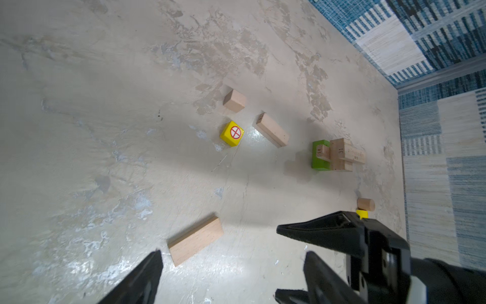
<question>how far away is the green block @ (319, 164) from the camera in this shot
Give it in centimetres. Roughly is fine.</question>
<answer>38 centimetres</answer>
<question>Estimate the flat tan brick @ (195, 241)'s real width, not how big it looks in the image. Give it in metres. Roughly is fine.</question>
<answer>0.03 metres</answer>
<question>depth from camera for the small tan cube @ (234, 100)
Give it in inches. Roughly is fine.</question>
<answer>11 inches</answer>
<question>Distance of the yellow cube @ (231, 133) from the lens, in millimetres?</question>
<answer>280 millimetres</answer>
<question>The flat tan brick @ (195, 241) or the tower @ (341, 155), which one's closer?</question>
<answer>the flat tan brick</answer>
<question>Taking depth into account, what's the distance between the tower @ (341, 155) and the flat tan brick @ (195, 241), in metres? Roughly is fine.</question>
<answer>0.28 metres</answer>
